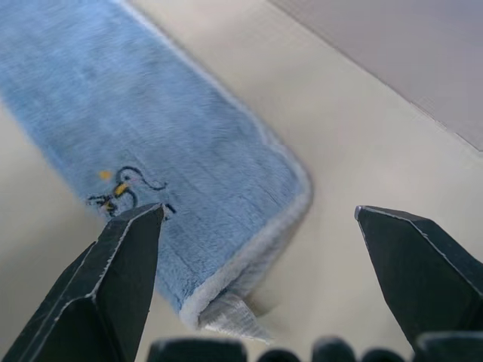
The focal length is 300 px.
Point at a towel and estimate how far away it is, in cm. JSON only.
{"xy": [138, 128], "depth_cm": 19.7}
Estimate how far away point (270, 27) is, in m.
0.24
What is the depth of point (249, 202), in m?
0.18
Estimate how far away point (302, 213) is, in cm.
17.7
